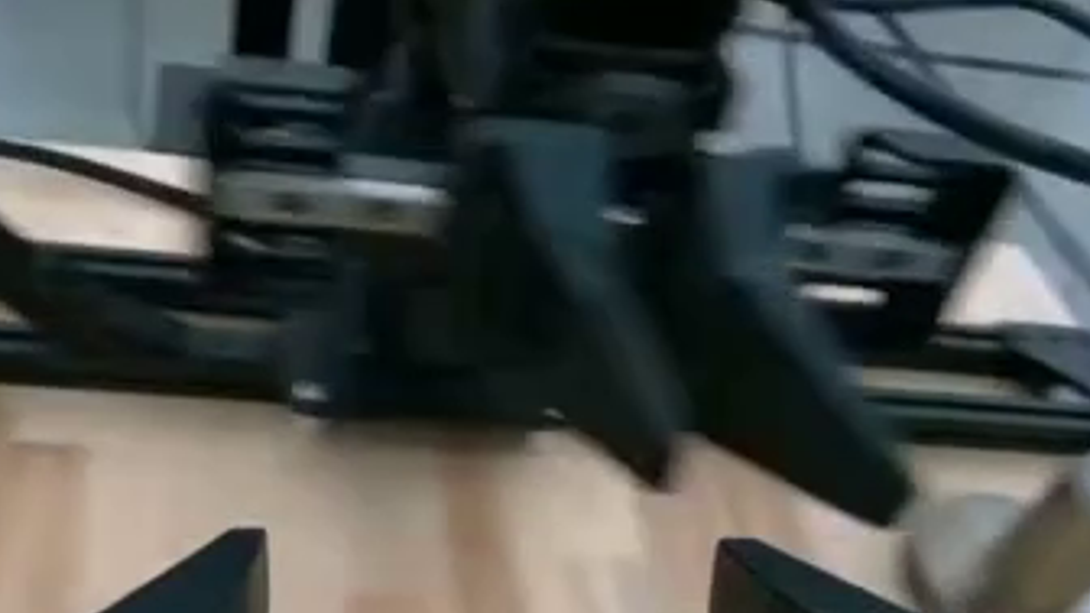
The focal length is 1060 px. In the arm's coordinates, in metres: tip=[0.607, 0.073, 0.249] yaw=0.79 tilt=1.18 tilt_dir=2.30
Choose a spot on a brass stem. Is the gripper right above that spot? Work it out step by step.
Brass stem: pixel (1055, 556)
Going straight down, the gripper lands: below the picture
Gap right in the picture ≈ 0.289 m
Gap up in the picture ≈ 0.197 m
Picture right, in the arm's axes = (cos(yaw), sin(yaw)) = (cos(0.79), sin(0.79)) = (0.704, 0.710)
Picture up, in the arm's axes = (-sin(yaw), cos(yaw)) = (-0.710, 0.704)
Move = gap right × picture right + gap up × picture up = 0.289 × (0.704, 0.710) + 0.197 × (-0.710, 0.704) = (0.064, 0.344) m
Target = tip + move = (0.607, 0.073) + (0.064, 0.344) = (0.671, 0.417) m
Distance to move = √(0.064² + 0.344²) = 0.350 m
Lined up (within 0.02 m)? 0.350 ≥ 0.02, so no
